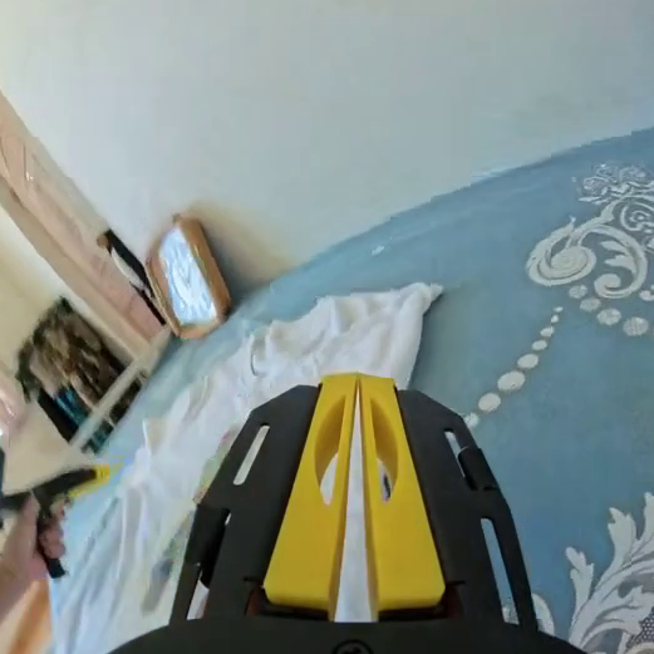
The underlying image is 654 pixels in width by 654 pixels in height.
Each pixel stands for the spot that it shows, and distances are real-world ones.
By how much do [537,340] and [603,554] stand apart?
155mm

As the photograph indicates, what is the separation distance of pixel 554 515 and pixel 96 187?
1523 mm

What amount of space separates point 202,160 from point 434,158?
0.573 m

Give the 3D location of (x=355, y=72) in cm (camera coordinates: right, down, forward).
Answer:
(4.1, -45.4, 54.9)

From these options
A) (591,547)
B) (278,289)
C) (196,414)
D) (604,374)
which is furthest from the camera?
(278,289)

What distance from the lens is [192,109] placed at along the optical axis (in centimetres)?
74.8

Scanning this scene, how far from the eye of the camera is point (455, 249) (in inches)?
16.45

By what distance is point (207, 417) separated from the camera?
528 millimetres

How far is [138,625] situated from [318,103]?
835 mm

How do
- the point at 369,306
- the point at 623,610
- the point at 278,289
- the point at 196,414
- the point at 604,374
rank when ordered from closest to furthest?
1. the point at 623,610
2. the point at 604,374
3. the point at 369,306
4. the point at 196,414
5. the point at 278,289

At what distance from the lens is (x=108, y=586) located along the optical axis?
0.346 metres

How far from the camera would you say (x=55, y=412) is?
7.485 ft

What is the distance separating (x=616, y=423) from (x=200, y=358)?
2.928 ft

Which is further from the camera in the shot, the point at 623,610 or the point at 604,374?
the point at 604,374

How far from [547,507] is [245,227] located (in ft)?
3.036

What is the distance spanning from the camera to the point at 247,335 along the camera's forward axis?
2.357ft

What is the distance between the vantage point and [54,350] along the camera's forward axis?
195.6 cm

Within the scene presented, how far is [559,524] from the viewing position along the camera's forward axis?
0.123 metres

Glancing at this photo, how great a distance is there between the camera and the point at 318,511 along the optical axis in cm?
6.9

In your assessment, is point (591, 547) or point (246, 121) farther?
point (246, 121)

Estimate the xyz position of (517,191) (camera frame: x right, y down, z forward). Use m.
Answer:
(0.260, -0.200, 0.440)

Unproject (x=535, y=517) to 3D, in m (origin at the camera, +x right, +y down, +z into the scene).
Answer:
(0.101, 0.089, 0.134)
